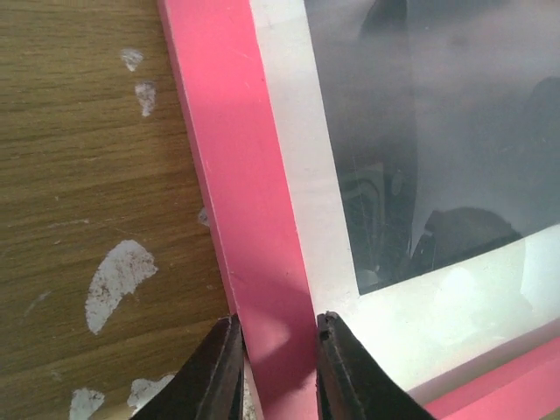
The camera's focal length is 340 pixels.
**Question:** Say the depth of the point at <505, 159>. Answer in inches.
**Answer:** Looks like 5.3 in.

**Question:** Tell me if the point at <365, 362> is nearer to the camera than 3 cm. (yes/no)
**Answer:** No.

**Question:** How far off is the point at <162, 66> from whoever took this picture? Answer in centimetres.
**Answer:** Maybe 9.7 cm.

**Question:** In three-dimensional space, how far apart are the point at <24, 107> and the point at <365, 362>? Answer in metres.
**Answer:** Straight line: 0.101 m.

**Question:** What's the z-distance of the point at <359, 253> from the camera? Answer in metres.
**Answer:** Roughly 0.115 m.

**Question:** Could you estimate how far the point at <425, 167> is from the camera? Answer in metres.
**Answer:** About 0.122 m.

